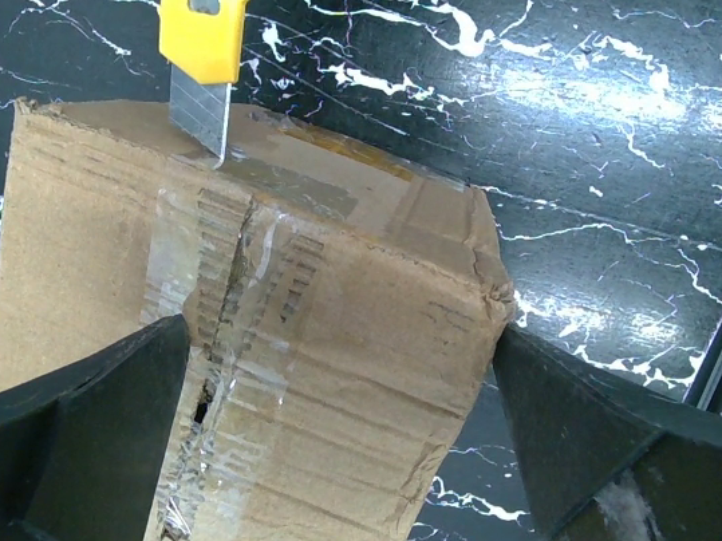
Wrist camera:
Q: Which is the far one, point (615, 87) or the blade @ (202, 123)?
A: I think point (615, 87).
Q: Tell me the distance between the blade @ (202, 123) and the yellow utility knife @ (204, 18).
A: Just about 2.8 centimetres.
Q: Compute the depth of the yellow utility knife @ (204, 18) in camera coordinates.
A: Close to 13.6 centimetres.
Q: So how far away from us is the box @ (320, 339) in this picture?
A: Somewhere near 13.7 centimetres.
